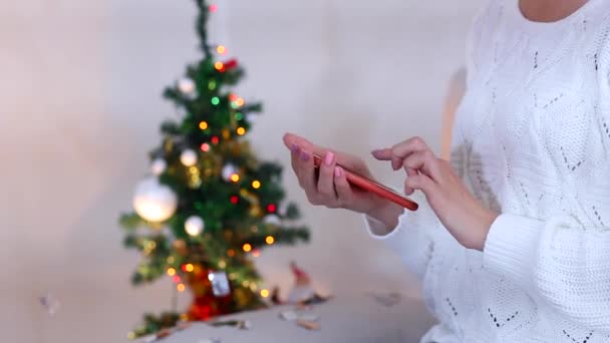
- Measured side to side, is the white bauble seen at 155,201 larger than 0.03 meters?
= yes
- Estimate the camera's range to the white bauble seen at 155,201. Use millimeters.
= 2018
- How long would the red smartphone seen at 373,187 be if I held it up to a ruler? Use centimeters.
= 13.2
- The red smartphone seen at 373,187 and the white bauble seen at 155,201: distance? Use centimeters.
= 77.8
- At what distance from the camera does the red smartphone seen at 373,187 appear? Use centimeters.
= 132.1
